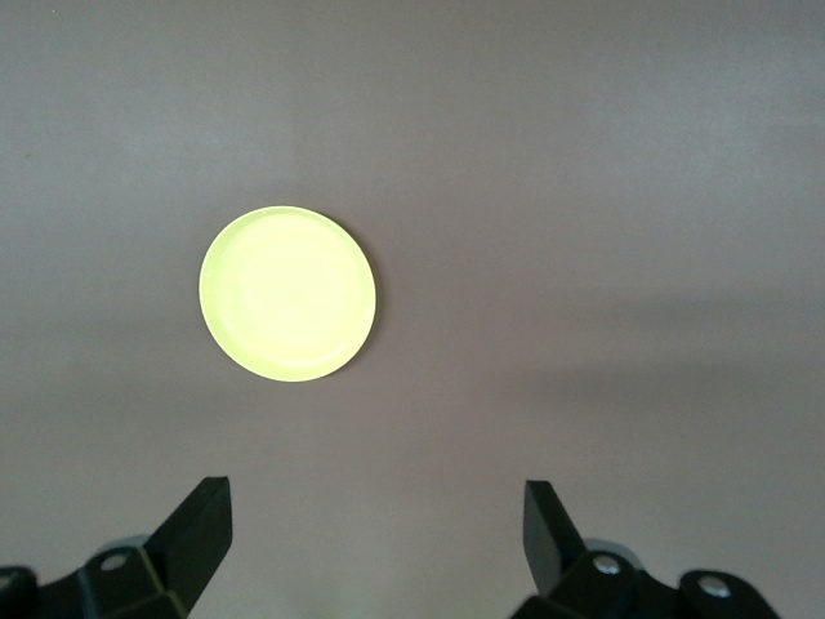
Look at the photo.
The real-world width of the yellow plate is close to 18.4 centimetres.
The photo places the yellow plate at a depth of 52.8 centimetres.
